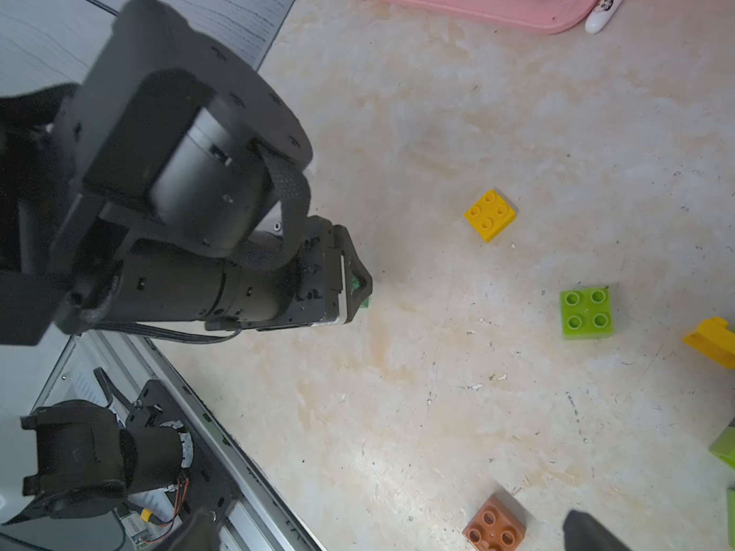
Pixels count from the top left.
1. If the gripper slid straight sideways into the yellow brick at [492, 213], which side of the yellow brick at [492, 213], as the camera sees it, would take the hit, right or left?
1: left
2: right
1
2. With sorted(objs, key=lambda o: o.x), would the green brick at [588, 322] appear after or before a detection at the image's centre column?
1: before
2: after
2
